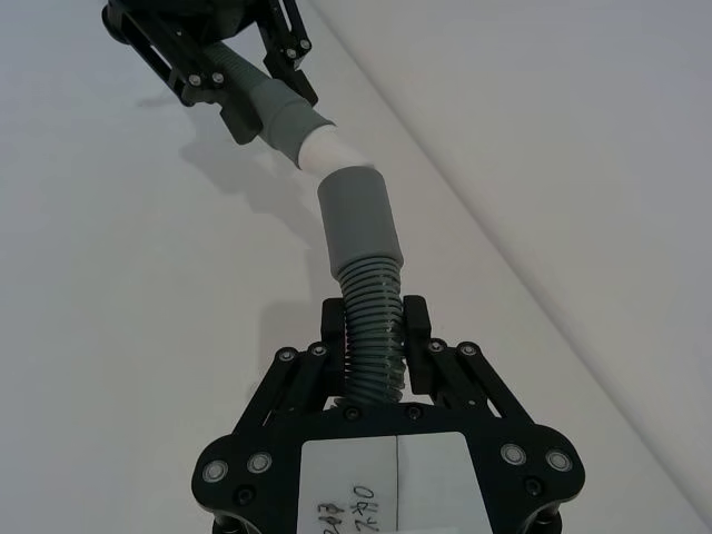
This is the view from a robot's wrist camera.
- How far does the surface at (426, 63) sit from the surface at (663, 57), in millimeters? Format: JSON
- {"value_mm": 237}
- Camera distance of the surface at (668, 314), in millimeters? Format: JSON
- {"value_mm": 351}
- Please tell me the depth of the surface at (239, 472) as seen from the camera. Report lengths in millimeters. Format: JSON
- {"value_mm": 103}
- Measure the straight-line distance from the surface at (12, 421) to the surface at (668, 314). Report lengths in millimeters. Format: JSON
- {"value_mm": 453}
